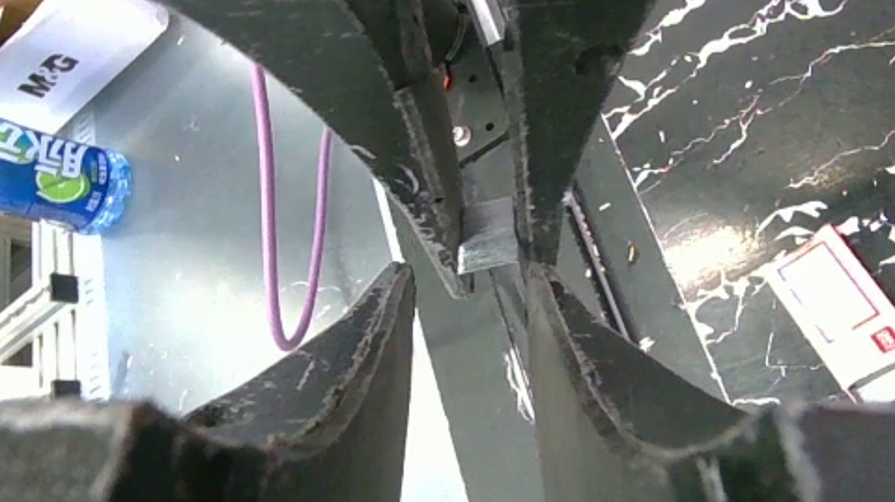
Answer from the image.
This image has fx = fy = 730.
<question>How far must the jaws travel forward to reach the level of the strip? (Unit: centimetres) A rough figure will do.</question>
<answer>1 cm.</answer>
